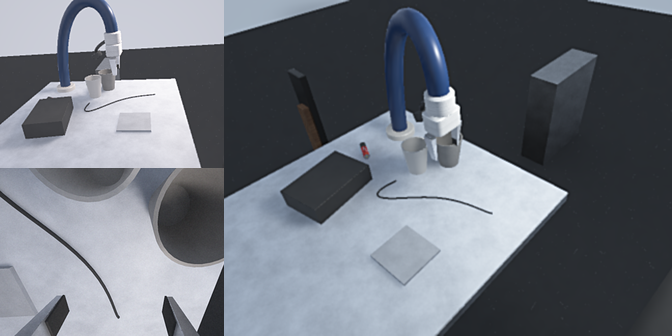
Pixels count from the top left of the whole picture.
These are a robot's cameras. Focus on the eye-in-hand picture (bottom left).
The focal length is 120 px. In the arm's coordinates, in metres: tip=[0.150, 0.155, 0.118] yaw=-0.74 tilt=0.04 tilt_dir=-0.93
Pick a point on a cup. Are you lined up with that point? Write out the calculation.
Cup: at (208, 208)
Where the gripper would land: (120, 246)
Error right in the image ≈ 0.095 m
Error up in the image ≈ 0.057 m
Image right, in the arm's axes = (cos(yaw), sin(yaw)) = (cos(-0.74), sin(-0.74)) = (0.738, -0.674)
Image up, in the arm's axes = (-sin(yaw), cos(yaw)) = (0.674, 0.738)
Move = error right * image right + error up * image up = 0.095 * (0.738, -0.674) + 0.057 * (0.674, 0.738) = (0.109, -0.022) m
Target = tip + move = (0.150, 0.155) + (0.109, -0.022) = (0.259, 0.133) m
Distance to move = sqrt(0.109^2 + (-0.022)^2) = 0.111 m
Lined up (within 0.02 m)? 0.111 >= 0.02, so no
